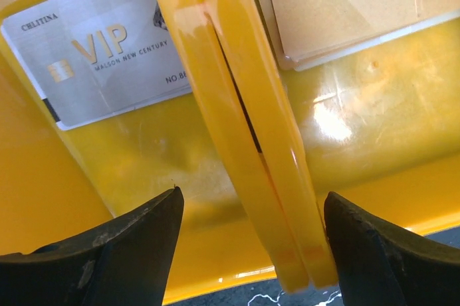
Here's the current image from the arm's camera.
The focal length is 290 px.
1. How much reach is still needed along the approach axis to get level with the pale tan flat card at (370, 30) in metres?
0.050 m
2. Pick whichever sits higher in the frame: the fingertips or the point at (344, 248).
the fingertips
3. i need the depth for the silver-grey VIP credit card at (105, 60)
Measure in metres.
0.139 m
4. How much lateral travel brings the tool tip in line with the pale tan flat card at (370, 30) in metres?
0.056 m right
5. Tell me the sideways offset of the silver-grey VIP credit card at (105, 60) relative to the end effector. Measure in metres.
0.071 m left
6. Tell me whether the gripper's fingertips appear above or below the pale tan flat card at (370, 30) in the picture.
below
